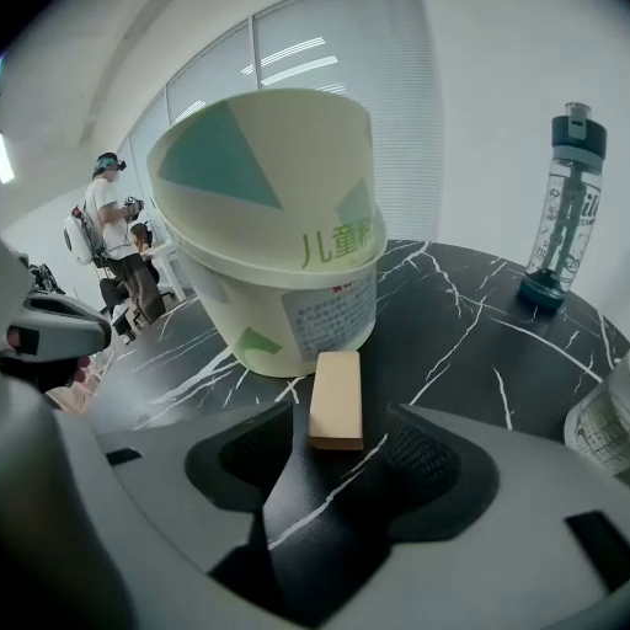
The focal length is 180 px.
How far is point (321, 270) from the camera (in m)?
0.11
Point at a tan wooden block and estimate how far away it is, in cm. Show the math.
Pixel: (336, 398)
Edge pixels: (311, 401), (361, 401)
Span in the image = 361 - 311 = 50 px
True span ≈ 3.0 cm
Distance from the camera = focal length · true span / span in the image = 180 · 3.0 / 50 = 10.8 cm
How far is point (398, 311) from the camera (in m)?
0.21
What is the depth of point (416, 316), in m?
0.20
